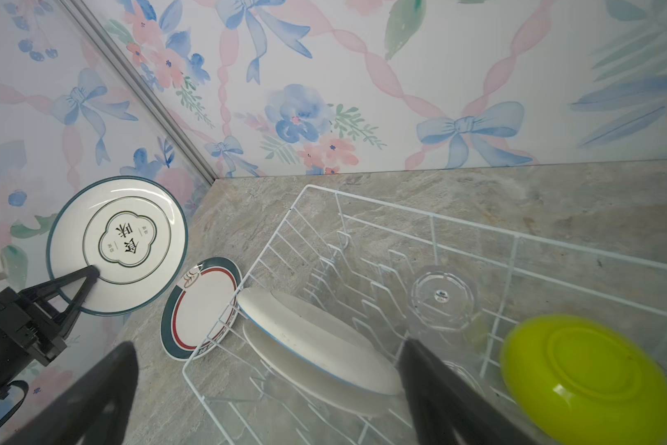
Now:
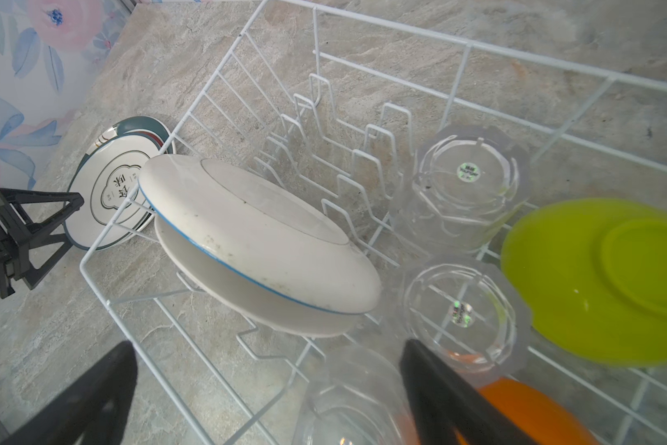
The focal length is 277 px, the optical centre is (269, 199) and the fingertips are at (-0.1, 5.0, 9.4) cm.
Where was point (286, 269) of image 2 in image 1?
[336, 362]
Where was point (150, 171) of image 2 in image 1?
[246, 298]
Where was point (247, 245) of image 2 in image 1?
[308, 343]
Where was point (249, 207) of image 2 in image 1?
[305, 320]
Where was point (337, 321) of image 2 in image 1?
[376, 399]
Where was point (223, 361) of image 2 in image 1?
out of view
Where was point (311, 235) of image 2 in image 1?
[349, 341]
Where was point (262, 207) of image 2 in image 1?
[313, 321]
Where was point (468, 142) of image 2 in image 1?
[438, 276]
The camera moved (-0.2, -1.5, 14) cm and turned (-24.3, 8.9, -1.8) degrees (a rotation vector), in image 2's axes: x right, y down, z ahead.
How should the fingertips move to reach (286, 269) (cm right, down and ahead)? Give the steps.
Match in image 1: (336, 362)
Lens distortion: small, but non-square pixels can throw off triangulation
Depth by eye ≈ 14.1 cm
Right of the camera ≈ 0.9 cm
Down from the camera ≈ 3.4 cm
From the fingertips = (right, down, depth) − fingertips = (0.9, 3.4, 14.1) − (-0.1, 5.0, 9.4) = (1.0, -1.6, 4.7) cm
Between the fingers? no
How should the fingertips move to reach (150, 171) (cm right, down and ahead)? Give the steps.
Match in image 1: (246, 298)
Lens distortion: small
Without the rotation = (246, 298) rotated by (24.3, -8.9, 1.8) degrees = (202, 176)
Parallax in x = 202 − 150 = 52 px
Pixels from centre = 202 − 269 = -67 px
Depth = (focal length × move right − pixels from centre × move ahead) ÷ parallax = (277 × (-0.2) − (-67) × 14) ÷ 52 = (-55.4 − (-938)) ÷ 52 = 882.6 ÷ 52 = 17.0 cm
Right of the camera = (x − centre x) × depth ÷ focal length = (150 − 269) × 17.0 ÷ 277 = -7.3 cm
Down from the camera = (y − centre y) × depth ÷ focal length = (171 − 199) × 17.0 ÷ 277 = -1.7 cm
From the fingertips = (right, down, depth) − fingertips = (-7.3, -1.7, 17.0) − (-0.1, 5.0, 9.4) = (-7.2, -6.7, 7.6) cm
Between the fingers? no
